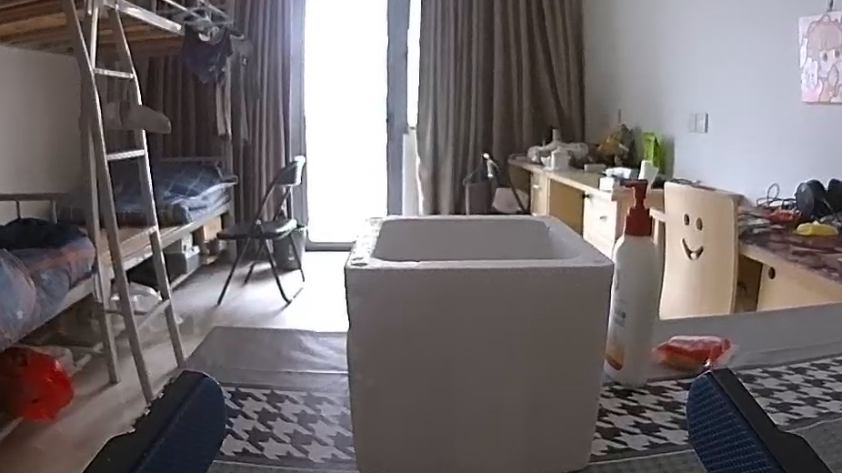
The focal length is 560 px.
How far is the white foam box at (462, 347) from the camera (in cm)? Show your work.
Actual span: about 16.6 cm
Edge pixels: (346, 349), (604, 346)
Span in the image = sqrt((604 - 346)^2 + (349 - 346)^2) = 258 px
Depth = focal length * actual span / span in the image = 560 * 16.6 / 258 = 36.0 cm
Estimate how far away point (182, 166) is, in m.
3.53
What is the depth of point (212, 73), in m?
2.79
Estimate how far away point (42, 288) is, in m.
1.31
